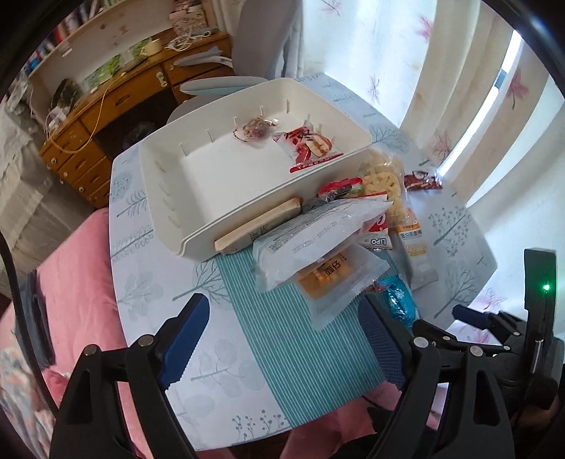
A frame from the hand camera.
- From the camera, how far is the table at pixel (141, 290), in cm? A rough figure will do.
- It's about 30 cm away.
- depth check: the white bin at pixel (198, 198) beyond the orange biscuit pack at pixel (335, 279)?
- yes
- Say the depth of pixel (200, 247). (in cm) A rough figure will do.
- I'd say 25 cm.
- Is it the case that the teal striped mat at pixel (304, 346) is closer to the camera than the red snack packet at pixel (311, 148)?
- yes
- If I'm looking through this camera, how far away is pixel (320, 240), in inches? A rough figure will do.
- Maybe 8 in.
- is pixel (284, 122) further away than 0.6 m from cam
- no
